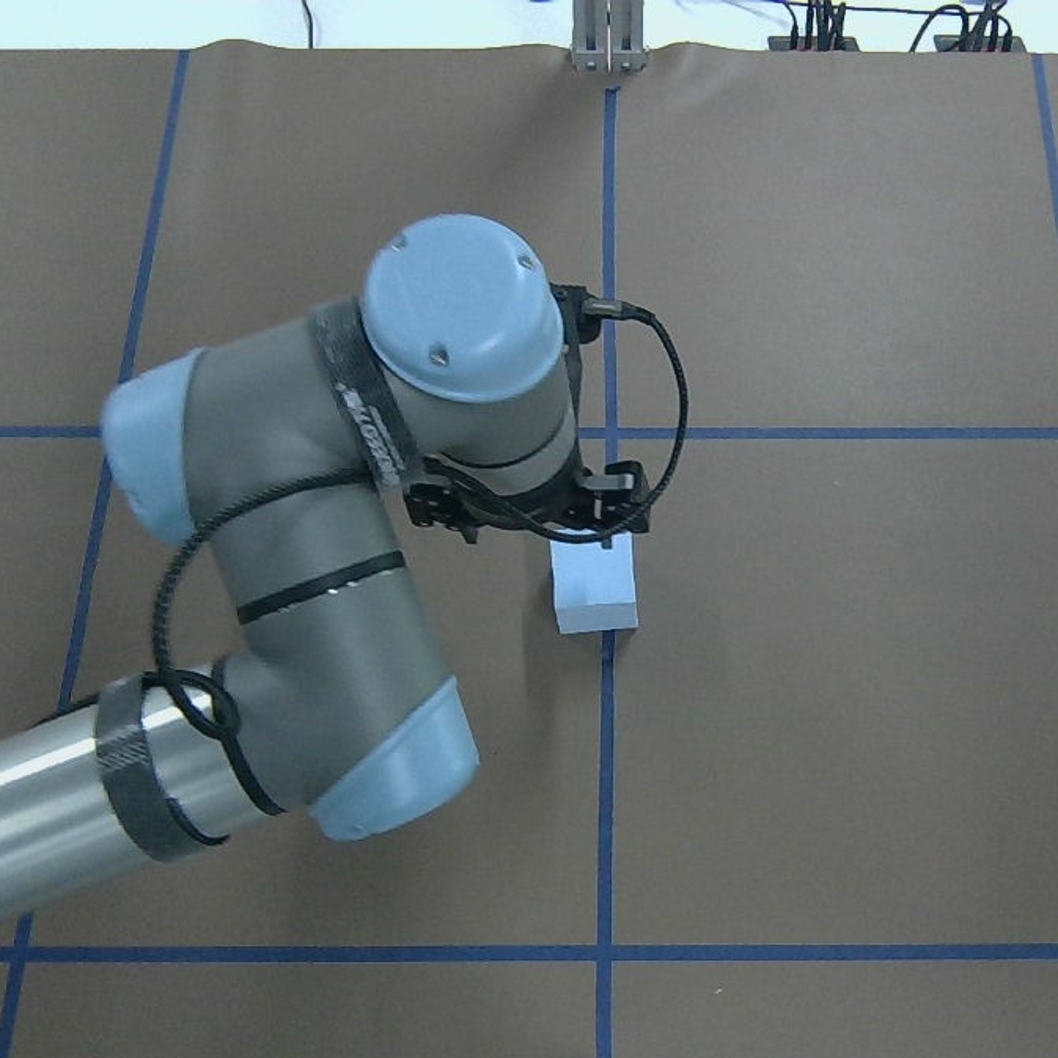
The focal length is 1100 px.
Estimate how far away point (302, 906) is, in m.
0.77
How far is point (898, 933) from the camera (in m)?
0.77
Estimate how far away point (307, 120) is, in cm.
101.4
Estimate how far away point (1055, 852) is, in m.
0.79
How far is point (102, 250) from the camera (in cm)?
95.6
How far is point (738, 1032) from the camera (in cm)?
73.7
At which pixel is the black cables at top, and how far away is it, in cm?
(813, 27), 114.0 cm
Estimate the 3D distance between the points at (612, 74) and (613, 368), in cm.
30.9
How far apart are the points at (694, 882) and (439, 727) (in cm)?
36.7
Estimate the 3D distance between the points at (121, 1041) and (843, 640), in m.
0.57
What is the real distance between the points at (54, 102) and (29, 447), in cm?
35.6
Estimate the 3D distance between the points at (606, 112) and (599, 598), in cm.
50.2
